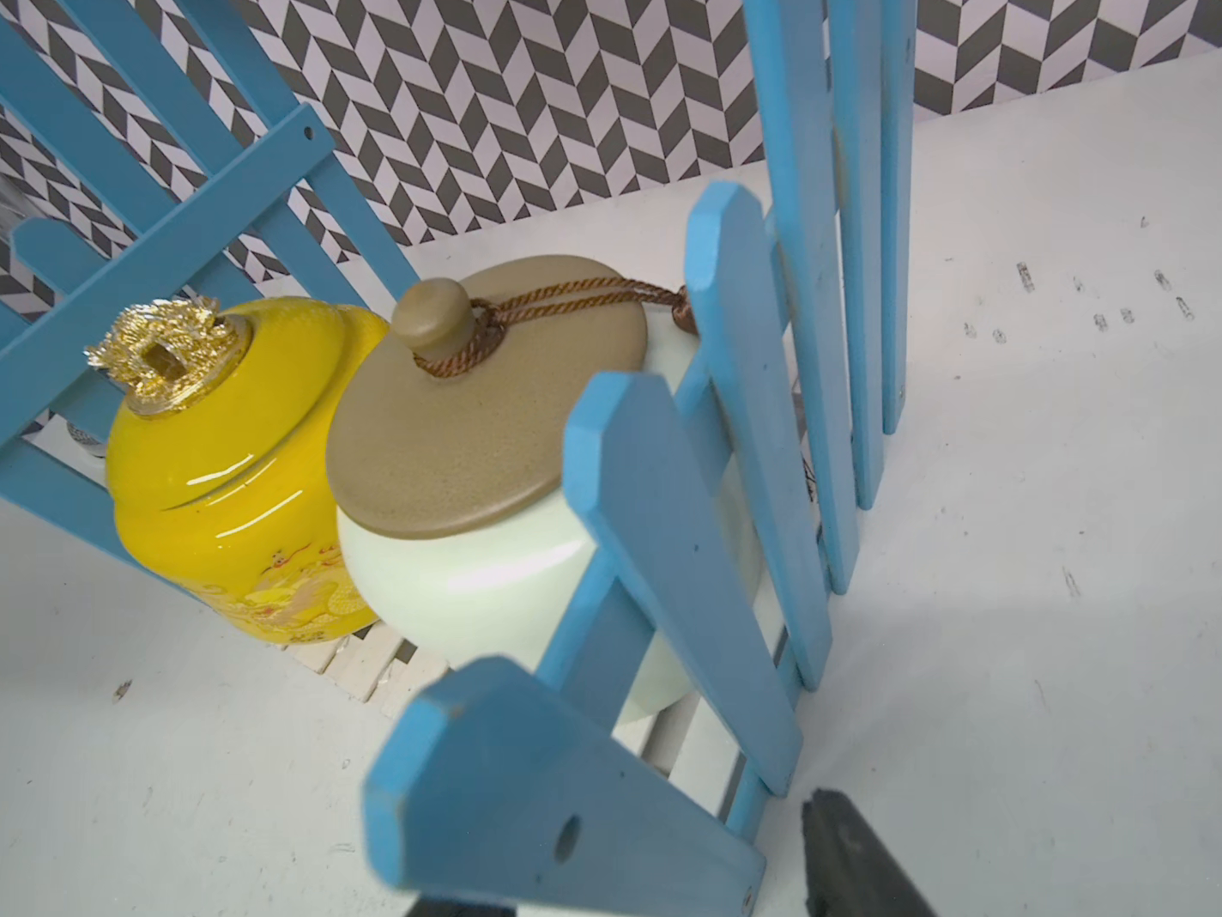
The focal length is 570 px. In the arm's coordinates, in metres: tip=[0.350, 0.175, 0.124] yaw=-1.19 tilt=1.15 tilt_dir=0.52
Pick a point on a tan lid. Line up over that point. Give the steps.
Tan lid: pixel (444, 452)
Where the gripper would land: (652, 819)
Error right in the image ~ -0.047 m
Error up in the image ~ 0.076 m
Image right, in the arm's axes = (cos(yaw), sin(yaw)) = (cos(-1.19), sin(-1.19)) = (0.372, -0.928)
Image up, in the arm's axes = (-sin(yaw), cos(yaw)) = (0.928, 0.372)
Move = error right * image right + error up * image up = -0.047 * (0.372, -0.928) + 0.076 * (0.928, 0.372) = (0.053, 0.072) m
Goal = tip + move = (0.350, 0.175) + (0.053, 0.072) = (0.403, 0.247) m
Distance to move = sqrt(0.053**2 + 0.072**2) = 0.089 m
Already lined up (within 0.02 m)? 0.089 >= 0.02, so no
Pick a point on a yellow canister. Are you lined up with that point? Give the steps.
Yellow canister: pixel (216, 473)
Where the gripper would land: (652, 819)
Error right in the image ~ -0.152 m
Error up in the image ~ 0.106 m
Image right, in the arm's axes = (cos(yaw), sin(yaw)) = (cos(-1.19), sin(-1.19)) = (0.372, -0.928)
Image up, in the arm's axes = (-sin(yaw), cos(yaw)) = (0.928, 0.372)
Move = error right * image right + error up * image up = -0.152 * (0.372, -0.928) + 0.106 * (0.928, 0.372) = (0.042, 0.180) m
Goal = tip + move = (0.350, 0.175) + (0.042, 0.180) = (0.392, 0.355) m
Distance to move = sqrt(0.042**2 + 0.180**2) = 0.185 m
Lined up (within 0.02 m)? 0.185 >= 0.02, so no
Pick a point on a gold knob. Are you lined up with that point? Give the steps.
Gold knob: pixel (433, 323)
Where the gripper would land: (652, 819)
Error right in the image ~ -0.048 m
Error up in the image ~ 0.104 m
Image right, in the arm's axes = (cos(yaw), sin(yaw)) = (cos(-1.19), sin(-1.19)) = (0.372, -0.928)
Image up, in the arm's axes = (-sin(yaw), cos(yaw)) = (0.928, 0.372)
Move = error right * image right + error up * image up = -0.048 * (0.372, -0.928) + 0.104 * (0.928, 0.372) = (0.079, 0.083) m
Goal = tip + move = (0.350, 0.175) + (0.079, 0.083) = (0.429, 0.258) m
Distance to move = sqrt(0.079**2 + 0.083**2) = 0.115 m
Lined up (within 0.02 m)? 0.115 >= 0.02, so no
